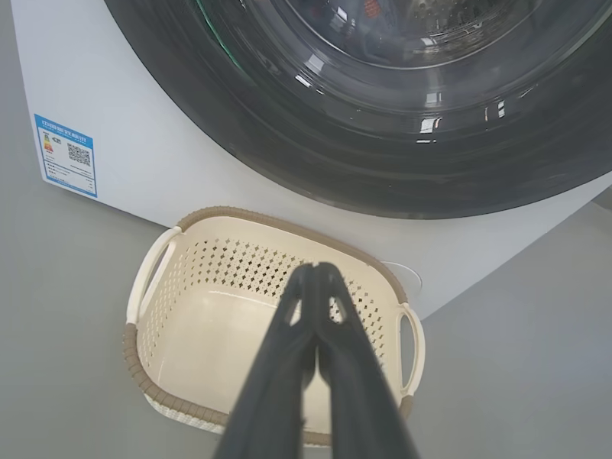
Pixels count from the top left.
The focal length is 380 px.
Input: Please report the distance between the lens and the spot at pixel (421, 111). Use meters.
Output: roughly 0.329 meters
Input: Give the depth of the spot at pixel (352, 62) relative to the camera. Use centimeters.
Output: roughly 34.4 centimeters
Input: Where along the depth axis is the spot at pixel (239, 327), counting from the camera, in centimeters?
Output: roughly 51.3 centimeters
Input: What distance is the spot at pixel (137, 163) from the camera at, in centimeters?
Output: roughly 43.9 centimeters
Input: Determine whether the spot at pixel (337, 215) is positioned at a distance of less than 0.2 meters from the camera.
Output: no
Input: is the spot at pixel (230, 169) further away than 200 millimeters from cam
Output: yes
